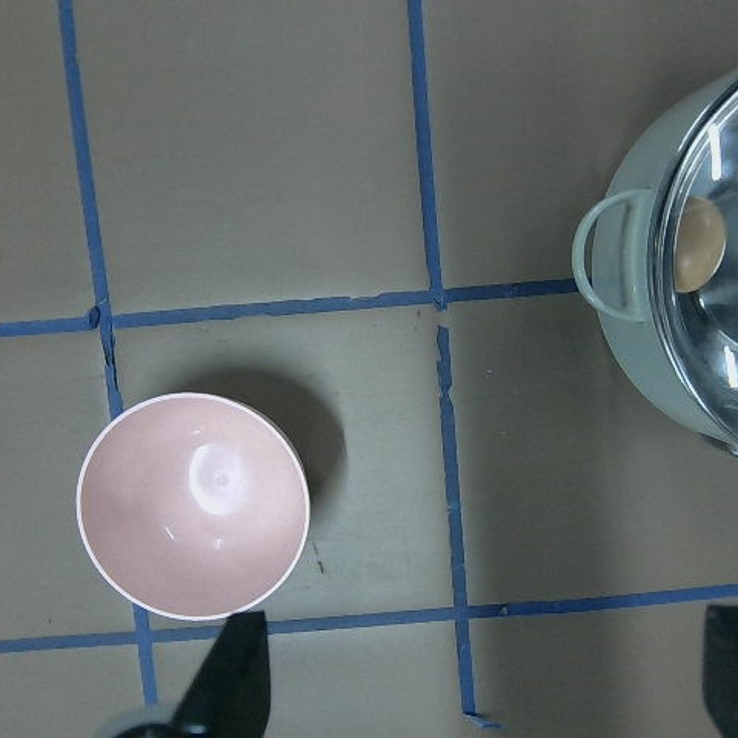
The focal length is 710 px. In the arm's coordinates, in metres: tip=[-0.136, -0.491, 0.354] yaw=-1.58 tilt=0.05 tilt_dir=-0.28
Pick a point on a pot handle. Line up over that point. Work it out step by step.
Pot handle: pixel (638, 200)
Going straight down, the gripper lands at: (440, 419)
Error right in the picture ≈ 0.107 m
Error up in the picture ≈ 0.134 m
Picture right, in the arm's axes = (cos(yaw), sin(yaw)) = (cos(-1.58), sin(-1.58)) = (-0.009, -1.000)
Picture up, in the arm's axes = (-sin(yaw), cos(yaw)) = (1.000, -0.009)
Move = error right · picture right + error up · picture up = 0.107 · (-0.009, -1.000) + 0.134 · (1.000, -0.009) = (0.133, -0.108) m
Target = tip + move = (-0.136, -0.491) + (0.133, -0.108) = (-0.003, -0.599) m
Distance to move = √(0.133² + (-0.108)²) = 0.171 m
Already lined up (within 0.02 m)? 0.171 ≥ 0.02, so no
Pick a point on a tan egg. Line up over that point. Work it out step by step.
Tan egg: pixel (700, 245)
Going straight down, the gripper lands at: (440, 419)
Error right in the picture ≈ 0.159 m
Error up in the picture ≈ 0.113 m
Picture right, in the arm's axes = (cos(yaw), sin(yaw)) = (cos(-1.58), sin(-1.58)) = (-0.009, -1.000)
Picture up, in the arm's axes = (-sin(yaw), cos(yaw)) = (1.000, -0.009)
Move = error right · picture right + error up · picture up = 0.159 · (-0.009, -1.000) + 0.113 · (1.000, -0.009) = (0.112, -0.160) m
Target = tip + move = (-0.136, -0.491) + (0.112, -0.160) = (-0.024, -0.651) m
Distance to move = √(0.112² + (-0.160)²) = 0.195 m
Already lined up (within 0.02 m)? 0.195 ≥ 0.02, so no
